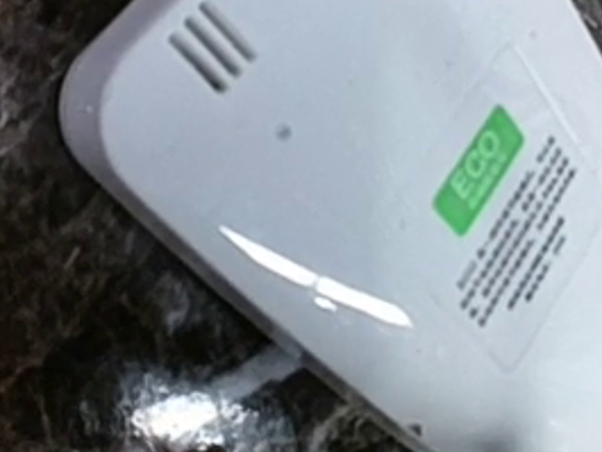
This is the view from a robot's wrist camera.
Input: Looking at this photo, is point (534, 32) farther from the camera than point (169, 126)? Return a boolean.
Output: True
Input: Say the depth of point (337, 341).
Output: 7.8 cm.
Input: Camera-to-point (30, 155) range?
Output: 7.6 cm.
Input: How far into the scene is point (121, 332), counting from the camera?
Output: 8.5 cm.
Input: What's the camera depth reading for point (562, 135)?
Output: 9.2 cm.
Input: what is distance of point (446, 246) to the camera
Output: 8.4 cm.
